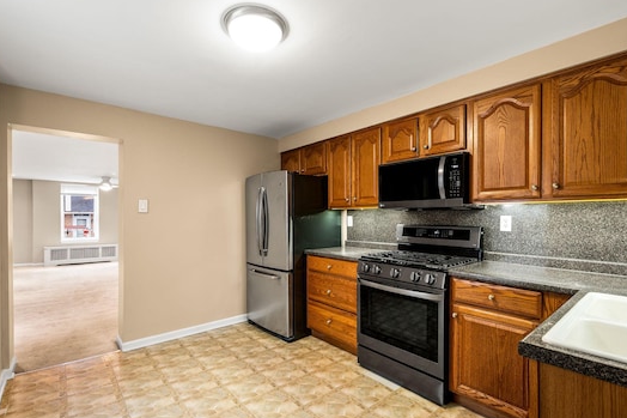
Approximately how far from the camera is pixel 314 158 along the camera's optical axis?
12.1ft

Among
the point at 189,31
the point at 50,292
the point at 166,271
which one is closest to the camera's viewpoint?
the point at 189,31

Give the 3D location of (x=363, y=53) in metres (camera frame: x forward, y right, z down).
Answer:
(2.12, 0.32, -1.00)

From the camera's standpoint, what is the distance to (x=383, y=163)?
2.95 metres

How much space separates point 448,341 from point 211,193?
2.77 m

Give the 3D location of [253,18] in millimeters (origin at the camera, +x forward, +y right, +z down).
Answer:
(1676, -306, -958)

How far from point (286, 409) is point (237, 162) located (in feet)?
8.85

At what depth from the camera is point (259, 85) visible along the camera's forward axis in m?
2.63

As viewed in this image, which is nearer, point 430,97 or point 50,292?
point 430,97

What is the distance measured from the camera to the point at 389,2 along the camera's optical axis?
64.5 inches

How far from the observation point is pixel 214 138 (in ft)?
12.2

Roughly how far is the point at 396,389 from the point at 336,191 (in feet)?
6.20

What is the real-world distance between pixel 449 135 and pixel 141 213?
286 cm

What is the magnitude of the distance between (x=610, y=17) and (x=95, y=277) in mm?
8579

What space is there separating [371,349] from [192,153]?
265 cm

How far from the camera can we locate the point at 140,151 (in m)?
3.20

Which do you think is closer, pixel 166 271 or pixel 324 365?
pixel 324 365

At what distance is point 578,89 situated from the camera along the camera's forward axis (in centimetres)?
190

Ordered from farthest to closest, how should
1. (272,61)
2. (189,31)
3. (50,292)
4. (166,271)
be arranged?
(50,292) → (166,271) → (272,61) → (189,31)

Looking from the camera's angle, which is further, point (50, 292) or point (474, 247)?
point (50, 292)

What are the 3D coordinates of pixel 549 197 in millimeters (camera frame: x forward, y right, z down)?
(1990, 1443, -70)

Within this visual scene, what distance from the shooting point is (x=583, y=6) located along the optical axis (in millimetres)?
1652

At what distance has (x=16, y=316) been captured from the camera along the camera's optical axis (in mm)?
4132
